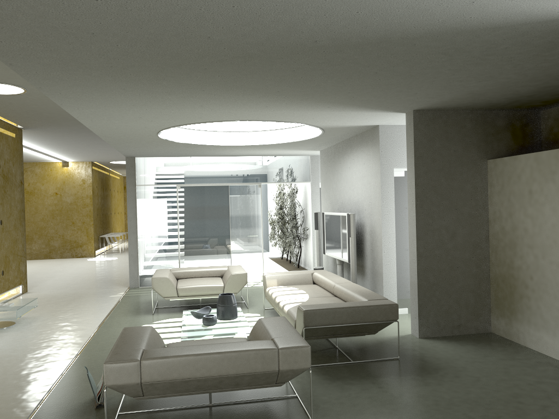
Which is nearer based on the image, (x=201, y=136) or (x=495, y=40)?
(x=495, y=40)

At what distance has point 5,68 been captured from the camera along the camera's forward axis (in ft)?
18.5

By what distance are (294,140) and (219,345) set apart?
510cm

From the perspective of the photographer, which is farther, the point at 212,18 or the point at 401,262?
the point at 401,262

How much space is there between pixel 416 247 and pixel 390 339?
1.13 m

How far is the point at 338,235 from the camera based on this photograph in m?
8.01

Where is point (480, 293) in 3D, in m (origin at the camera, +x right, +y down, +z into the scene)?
(2.44, 1.02, 5.87)

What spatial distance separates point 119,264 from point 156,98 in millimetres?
10427

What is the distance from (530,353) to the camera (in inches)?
199

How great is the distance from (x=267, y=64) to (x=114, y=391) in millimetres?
3124

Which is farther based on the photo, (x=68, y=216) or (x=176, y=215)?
(x=68, y=216)

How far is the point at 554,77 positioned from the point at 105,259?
14393mm

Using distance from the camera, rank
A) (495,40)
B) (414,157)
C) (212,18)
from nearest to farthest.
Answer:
(212,18) → (495,40) → (414,157)

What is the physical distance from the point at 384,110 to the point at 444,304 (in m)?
2.42

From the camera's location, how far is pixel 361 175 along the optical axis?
7.48m

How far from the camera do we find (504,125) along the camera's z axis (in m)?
5.92

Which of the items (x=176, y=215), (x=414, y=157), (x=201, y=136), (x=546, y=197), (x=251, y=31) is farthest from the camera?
(x=176, y=215)

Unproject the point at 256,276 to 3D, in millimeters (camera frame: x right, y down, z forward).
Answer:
(-499, 1437, 10405)

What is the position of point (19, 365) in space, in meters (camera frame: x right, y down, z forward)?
(-2.76, 1.65, 5.14)

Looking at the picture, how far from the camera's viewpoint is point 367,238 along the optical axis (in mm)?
7301

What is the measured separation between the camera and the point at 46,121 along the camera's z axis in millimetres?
9000

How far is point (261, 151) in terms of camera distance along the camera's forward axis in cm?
963

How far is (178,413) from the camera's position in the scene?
12.5 ft
